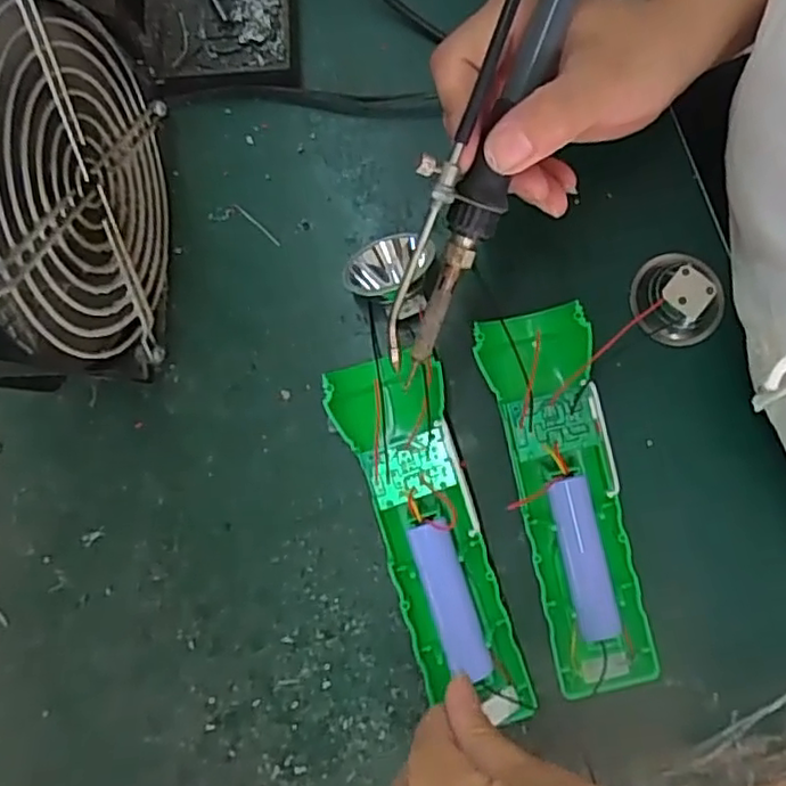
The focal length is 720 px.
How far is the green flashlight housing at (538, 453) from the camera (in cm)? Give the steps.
Edges: (527, 313), (612, 690)
Real span ≈ 17.0 cm
Apparent span = sqrt((612 - 527)^2 + (690 - 313)^2) = 386 px
Depth = focal length * real span / apparent span = 720 * 17.0 / 386 = 31.7 cm
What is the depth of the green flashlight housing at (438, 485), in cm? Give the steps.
Edges: (385, 358), (491, 716)
Real span ≈ 16.0 cm
Apparent span = sqrt((491 - 385)^2 + (716 - 358)^2) = 373 px
Depth = focal length * real span / apparent span = 720 * 16.0 / 373 = 30.9 cm
